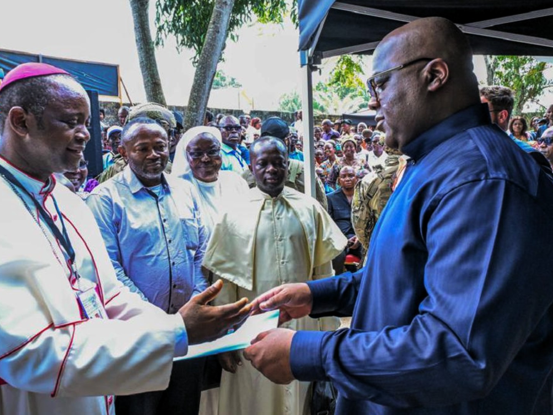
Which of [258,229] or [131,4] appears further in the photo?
[131,4]

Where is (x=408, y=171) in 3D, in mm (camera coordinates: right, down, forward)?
(417, -114, 1626)

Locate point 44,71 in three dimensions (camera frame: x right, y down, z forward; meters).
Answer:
(-0.86, -0.51, 1.90)

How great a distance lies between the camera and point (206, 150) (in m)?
4.46

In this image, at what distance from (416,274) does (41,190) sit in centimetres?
145

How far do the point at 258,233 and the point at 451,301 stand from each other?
7.80 feet

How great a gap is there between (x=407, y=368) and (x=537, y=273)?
0.39m

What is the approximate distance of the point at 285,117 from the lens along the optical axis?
21.3 meters

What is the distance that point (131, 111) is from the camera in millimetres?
5515

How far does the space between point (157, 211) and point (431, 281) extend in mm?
2463

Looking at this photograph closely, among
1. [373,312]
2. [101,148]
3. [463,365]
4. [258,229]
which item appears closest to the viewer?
[463,365]

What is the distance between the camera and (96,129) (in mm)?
6244

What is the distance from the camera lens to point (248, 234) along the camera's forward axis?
3.54 meters

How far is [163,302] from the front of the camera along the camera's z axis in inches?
132

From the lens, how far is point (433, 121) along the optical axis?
1.51m

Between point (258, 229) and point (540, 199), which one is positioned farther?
point (258, 229)

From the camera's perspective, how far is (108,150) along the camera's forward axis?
899 cm

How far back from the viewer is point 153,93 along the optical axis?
8.55m

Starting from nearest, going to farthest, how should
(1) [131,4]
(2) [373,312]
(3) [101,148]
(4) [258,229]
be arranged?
1. (2) [373,312]
2. (4) [258,229]
3. (3) [101,148]
4. (1) [131,4]

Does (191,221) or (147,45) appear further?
(147,45)

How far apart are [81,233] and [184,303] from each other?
1481mm

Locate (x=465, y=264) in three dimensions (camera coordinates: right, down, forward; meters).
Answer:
(0.45, 0.14, 1.22)

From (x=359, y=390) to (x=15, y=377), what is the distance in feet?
3.33
